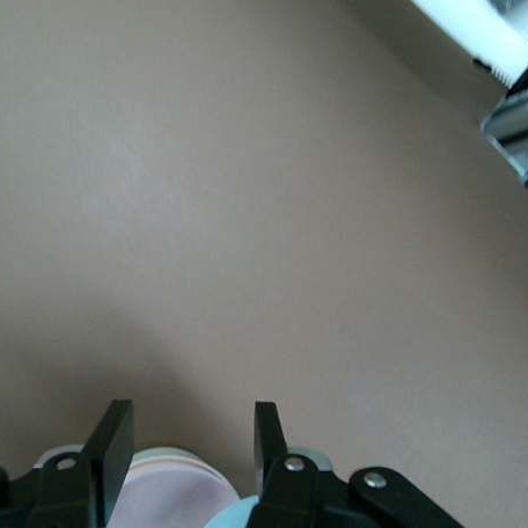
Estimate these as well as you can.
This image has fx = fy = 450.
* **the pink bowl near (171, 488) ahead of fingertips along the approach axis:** 0.133m
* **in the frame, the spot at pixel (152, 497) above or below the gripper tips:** Below
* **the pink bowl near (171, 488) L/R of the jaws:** Left
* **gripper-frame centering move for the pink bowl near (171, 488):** 0.024m to the left and 0.110m down
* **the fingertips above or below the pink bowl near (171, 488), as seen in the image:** Above
